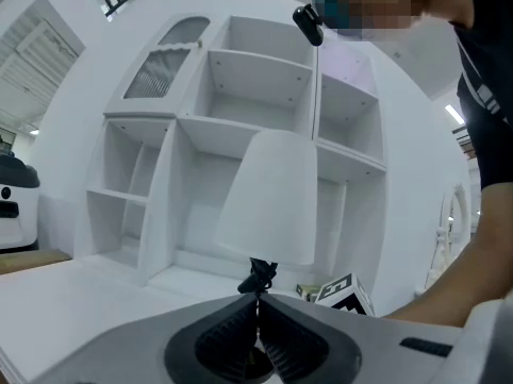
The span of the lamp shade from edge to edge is 11.1 centimetres.
